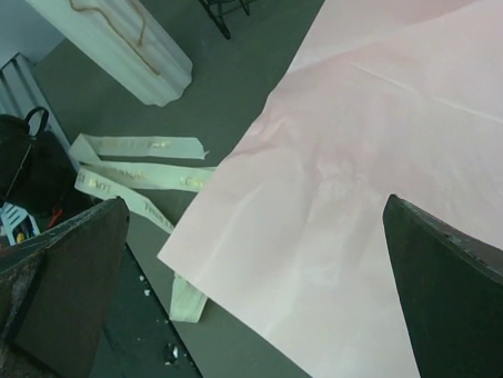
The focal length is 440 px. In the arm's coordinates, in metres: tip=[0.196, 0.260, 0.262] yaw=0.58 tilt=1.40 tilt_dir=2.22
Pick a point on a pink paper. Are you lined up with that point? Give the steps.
Pink paper: pixel (450, 82)
Going straight down, the gripper lands at: (369, 314)
Error right in the image ≈ 0.100 m
Error up in the image ≈ 0.201 m
Image right, in the arm's axes = (cos(yaw), sin(yaw)) = (cos(0.58), sin(0.58)) = (0.836, 0.548)
Image up, in the arm's axes = (-sin(yaw), cos(yaw)) = (-0.548, 0.836)
Move = error right × image right + error up × image up = 0.100 × (0.836, 0.548) + 0.201 × (-0.548, 0.836) = (-0.027, 0.223) m
Goal = tip + move = (0.196, 0.260) + (-0.027, 0.223) = (0.169, 0.483) m
Distance to move = √((-0.027)² + 0.223²) = 0.225 m
Lined up (within 0.02 m)? 0.225 ≥ 0.02, so no
